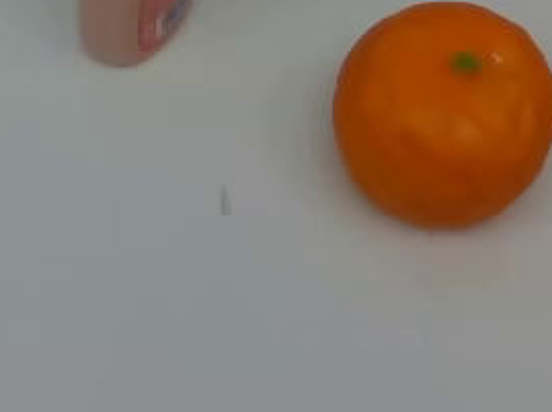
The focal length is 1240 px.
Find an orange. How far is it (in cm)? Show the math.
Location: (446, 93)
Opposite edges: (364, 192), (524, 32)
Size in the image = sqrt((524 - 364)**2 + (192 - 32)**2) = 226 px
Physical size ~ 7.3 cm
Depth = focal length * physical size / size in the image = 1240 * 7.3 / 226 = 40.1 cm
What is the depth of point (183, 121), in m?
0.44
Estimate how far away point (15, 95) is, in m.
0.44
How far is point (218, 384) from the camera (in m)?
0.38
